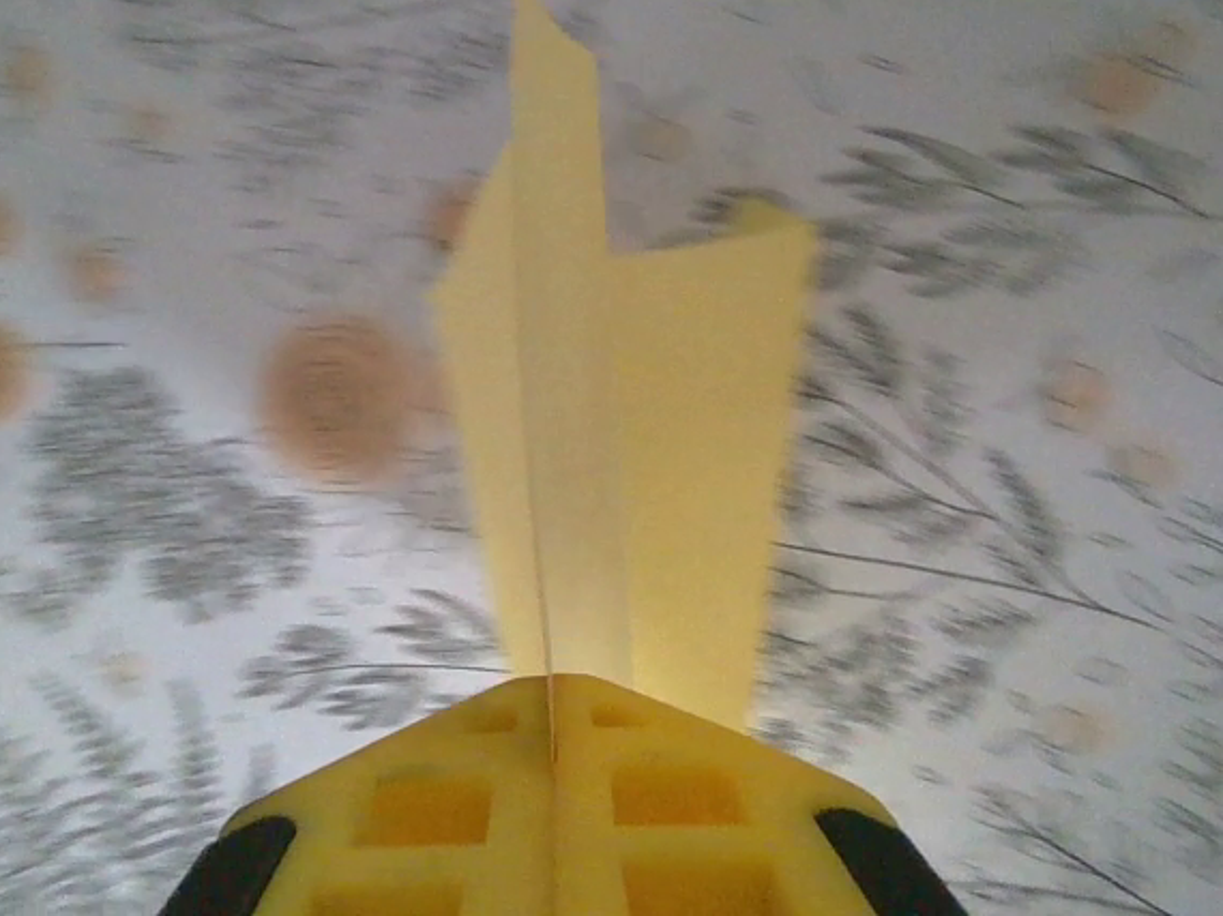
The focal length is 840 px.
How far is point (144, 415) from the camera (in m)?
0.216
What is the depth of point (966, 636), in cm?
17.2
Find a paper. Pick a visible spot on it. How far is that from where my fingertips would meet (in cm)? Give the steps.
Where the fingertips would meet: pixel (553, 719), depth ≈ 9.3 cm
Paper: pixel (619, 385), depth ≈ 18.8 cm
Forward = object depth − fingertip depth = 18.8 − 9.3 = 9.5 cm
Right of the fingertips ≈ 1.6 cm
Down from the fingertips ≈ -3.9 cm
Total distance = √(forward² + right² + down²) = √(9.5² + 1.6² + (-3.9)²) = 10.4 cm
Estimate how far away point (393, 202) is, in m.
0.200
